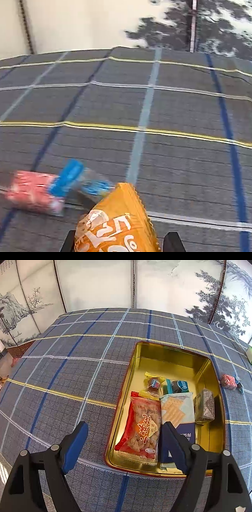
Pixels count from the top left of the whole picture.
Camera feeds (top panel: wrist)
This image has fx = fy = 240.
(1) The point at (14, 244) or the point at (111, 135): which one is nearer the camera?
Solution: Of the point at (111, 135) and the point at (14, 244), the one nearer the lens is the point at (14, 244).
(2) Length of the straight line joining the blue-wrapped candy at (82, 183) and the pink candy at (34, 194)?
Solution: The segment joining the blue-wrapped candy at (82, 183) and the pink candy at (34, 194) has a length of 1.7 inches.
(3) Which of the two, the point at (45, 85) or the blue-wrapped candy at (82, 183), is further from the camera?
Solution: Of the point at (45, 85) and the blue-wrapped candy at (82, 183), the camera is farther from the point at (45, 85).
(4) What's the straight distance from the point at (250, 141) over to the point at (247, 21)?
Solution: Measured in 3D, the distance from the point at (250, 141) to the point at (247, 21) is 18.1 inches.
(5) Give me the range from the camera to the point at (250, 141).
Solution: In this image, the depth of the point at (250, 141) is roughly 10.1 inches.
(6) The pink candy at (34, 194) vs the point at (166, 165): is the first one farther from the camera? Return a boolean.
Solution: False
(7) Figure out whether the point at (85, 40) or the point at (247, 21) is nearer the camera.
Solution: Looking at the point at (247, 21) and the point at (85, 40), the camera sits closer to the point at (247, 21).
